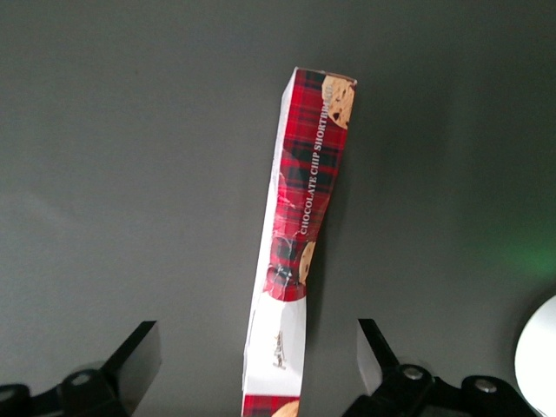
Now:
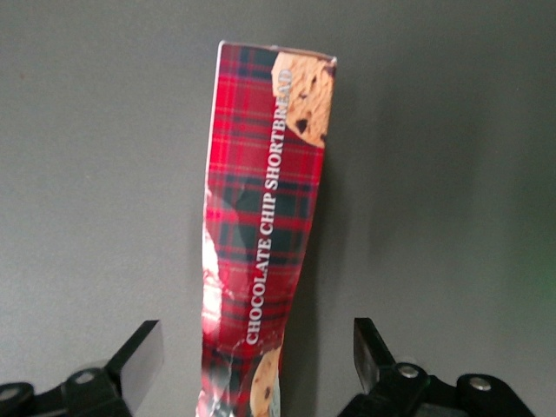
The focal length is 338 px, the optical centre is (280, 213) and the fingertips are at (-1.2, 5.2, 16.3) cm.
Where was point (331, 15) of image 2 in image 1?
[347, 46]
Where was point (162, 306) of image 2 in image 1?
[221, 234]
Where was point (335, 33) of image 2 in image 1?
[348, 57]
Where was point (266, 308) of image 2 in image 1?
[311, 215]
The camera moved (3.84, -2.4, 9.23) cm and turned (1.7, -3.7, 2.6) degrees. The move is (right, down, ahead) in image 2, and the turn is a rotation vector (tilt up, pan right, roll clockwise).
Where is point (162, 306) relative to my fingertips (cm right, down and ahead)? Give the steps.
Match in image 1: (221, 234)
Lens distortion: small
Without the rotation = (221, 234) rotated by (-1.7, 3.7, -2.6) degrees = (244, 246)
Parallax in x = 244 − 162 = 82 px
Pixels from centre = 244 − 280 = -36 px
Depth = (focal length × move right − pixels from centre × move ahead) / parallax = (338 × 3.84 − (-36) × 9.23) / 82 = (1297.92 − (-332.28)) / 82 = 1630.2 / 82 = 19.9 cm
Right of the camera = (x − centre x) × depth / focal length = (162 − 280) × 19.9 / 338 = -6.9 cm
Down from the camera = (y − centre y) × depth / focal length = (306 − 213) × 19.9 / 338 = 5.5 cm
From the fingertips = (right, down, depth) − fingertips = (-6.9, 5.5, 19.9) − (-1.2, 5.2, 16.3) = (-5.7, 0.3, 3.6) cm
Between the fingers? no
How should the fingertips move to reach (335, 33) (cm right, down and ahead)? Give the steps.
Match in image 1: (348, 57)
Lens distortion: small
Without the rotation = (348, 57) rotated by (-1.7, 3.7, -2.6) degrees = (363, 63)
Parallax in y = 63 − 33 = 30 px
Pixels from centre = 63 − 213 = -150 px
Depth = (focal length × move down − pixels from centre × move ahead) / parallax = (338 × (-2.4) − (-150) × 9.23) / 30 = (-811.2 − (-1384.5)) / 30 = 573.3 / 30 = 19.1 cm
Right of the camera = (x − centre x) × depth / focal length = (335 − 280) × 19.1 / 338 = 3.1 cm
Down from the camera = (y − centre y) × depth / focal length = (33 − 213) × 19.1 / 338 = -10.2 cm
From the fingertips = (right, down, depth) − fingertips = (3.1, -10.2, 19.1) − (-1.2, 5.2, 16.3) = (4.3, -15.4, 2.8) cm
Between the fingers? no
